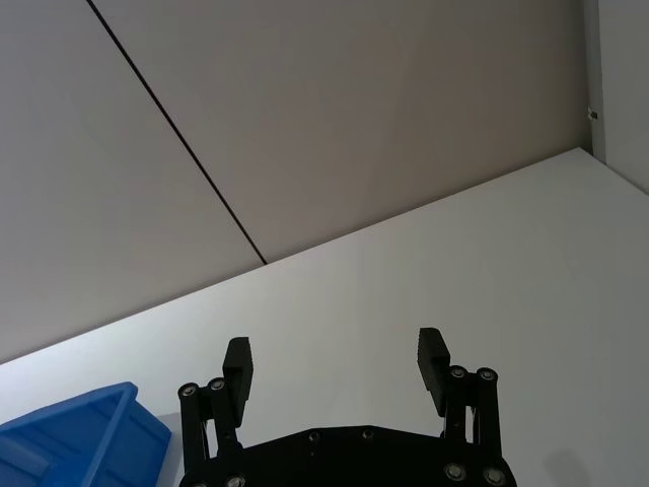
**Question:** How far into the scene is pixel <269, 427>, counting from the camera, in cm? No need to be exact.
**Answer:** 35 cm

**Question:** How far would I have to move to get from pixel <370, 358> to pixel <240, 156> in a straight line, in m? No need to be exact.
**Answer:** 0.28 m

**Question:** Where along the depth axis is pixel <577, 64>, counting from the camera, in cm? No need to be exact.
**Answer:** 41 cm

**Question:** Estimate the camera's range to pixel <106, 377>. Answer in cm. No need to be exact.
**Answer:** 51 cm

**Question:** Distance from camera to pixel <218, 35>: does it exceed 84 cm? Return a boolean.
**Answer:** False

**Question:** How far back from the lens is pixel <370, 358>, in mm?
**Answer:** 364 mm

